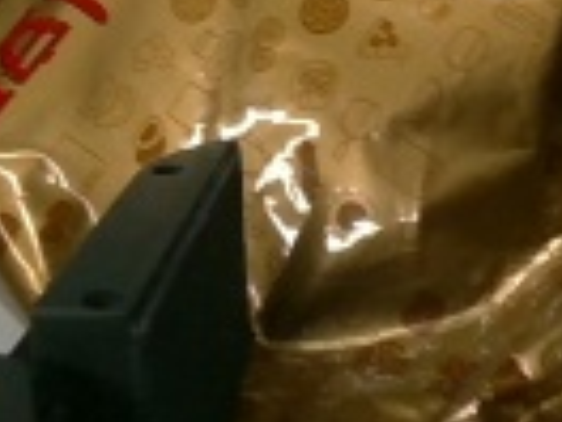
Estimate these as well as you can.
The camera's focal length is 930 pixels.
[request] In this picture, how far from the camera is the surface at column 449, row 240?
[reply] 8.5 centimeters
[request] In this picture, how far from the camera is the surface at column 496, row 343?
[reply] 8.1 centimeters
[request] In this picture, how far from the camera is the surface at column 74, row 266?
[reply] 7.4 centimeters
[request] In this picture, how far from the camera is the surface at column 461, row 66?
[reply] 8.7 centimeters
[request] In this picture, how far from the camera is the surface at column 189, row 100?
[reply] 9.8 centimeters
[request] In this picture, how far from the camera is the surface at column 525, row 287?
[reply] 8.2 centimeters
